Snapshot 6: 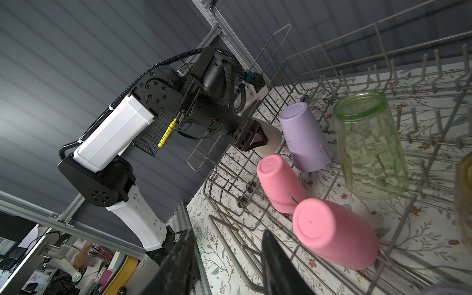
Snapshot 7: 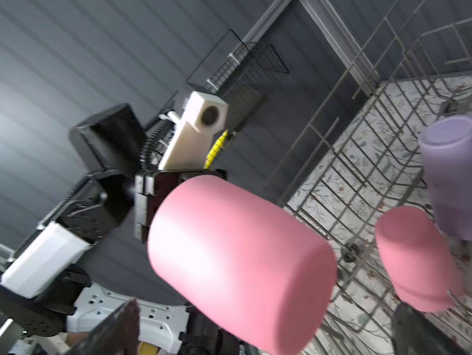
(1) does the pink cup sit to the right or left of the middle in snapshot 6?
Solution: right
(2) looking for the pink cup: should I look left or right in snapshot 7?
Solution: right
